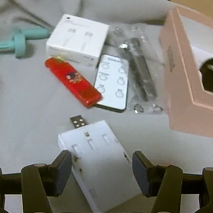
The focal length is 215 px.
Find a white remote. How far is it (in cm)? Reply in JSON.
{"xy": [111, 81], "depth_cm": 25.2}
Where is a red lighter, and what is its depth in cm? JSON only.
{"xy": [72, 81], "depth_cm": 23.1}
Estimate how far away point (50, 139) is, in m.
0.192
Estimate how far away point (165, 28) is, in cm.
33.0
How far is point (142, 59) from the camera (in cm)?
26.6
